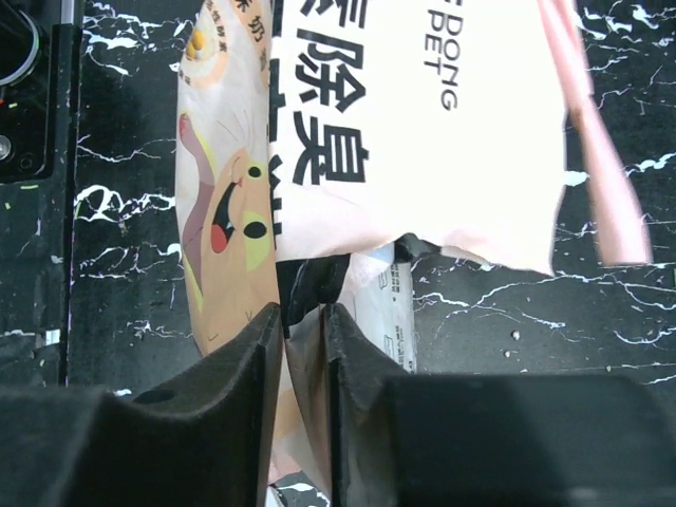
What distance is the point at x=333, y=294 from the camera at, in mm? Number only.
136
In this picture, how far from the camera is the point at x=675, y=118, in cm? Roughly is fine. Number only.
32
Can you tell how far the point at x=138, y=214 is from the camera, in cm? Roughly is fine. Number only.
32
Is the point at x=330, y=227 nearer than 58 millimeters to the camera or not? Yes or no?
No
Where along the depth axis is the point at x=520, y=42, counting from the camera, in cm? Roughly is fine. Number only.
14
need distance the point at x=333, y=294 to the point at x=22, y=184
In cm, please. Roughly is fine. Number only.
31
